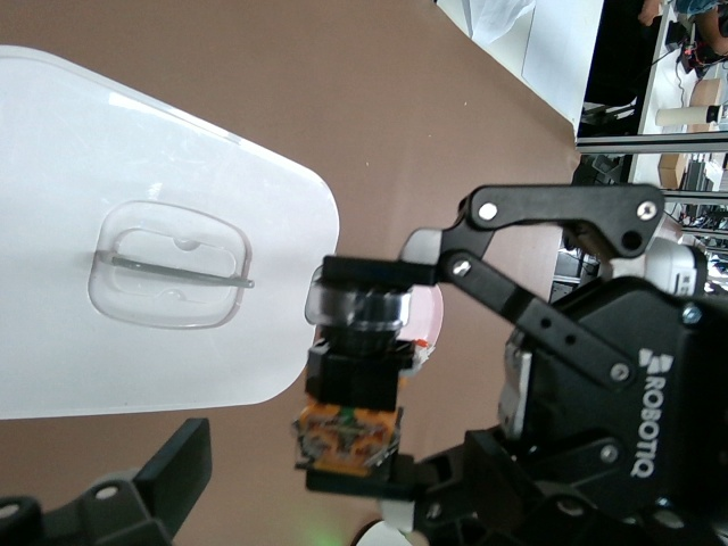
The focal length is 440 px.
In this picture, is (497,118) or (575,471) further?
(497,118)

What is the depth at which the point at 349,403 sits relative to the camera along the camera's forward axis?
0.465ft

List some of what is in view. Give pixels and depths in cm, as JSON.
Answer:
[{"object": "switch", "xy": [354, 381], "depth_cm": 14.0}]

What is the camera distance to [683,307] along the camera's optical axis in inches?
5.50

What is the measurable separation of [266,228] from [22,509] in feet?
1.038

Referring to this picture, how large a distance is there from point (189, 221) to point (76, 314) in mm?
103

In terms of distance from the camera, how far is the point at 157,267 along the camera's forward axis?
33.6 cm

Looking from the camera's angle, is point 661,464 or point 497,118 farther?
point 497,118

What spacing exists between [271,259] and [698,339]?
0.334 m

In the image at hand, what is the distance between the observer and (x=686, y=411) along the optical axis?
139mm

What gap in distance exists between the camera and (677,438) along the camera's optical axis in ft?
0.457

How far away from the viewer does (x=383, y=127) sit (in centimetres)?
69.5

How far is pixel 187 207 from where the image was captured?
345 mm

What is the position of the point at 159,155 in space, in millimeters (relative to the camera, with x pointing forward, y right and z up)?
(324, -154, 91)

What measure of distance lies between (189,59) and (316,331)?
32.2 centimetres

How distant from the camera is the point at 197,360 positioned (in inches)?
14.78

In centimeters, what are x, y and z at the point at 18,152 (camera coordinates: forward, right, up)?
(26.5, -21.1, 7.6)

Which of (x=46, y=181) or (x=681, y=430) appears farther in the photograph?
(x=46, y=181)
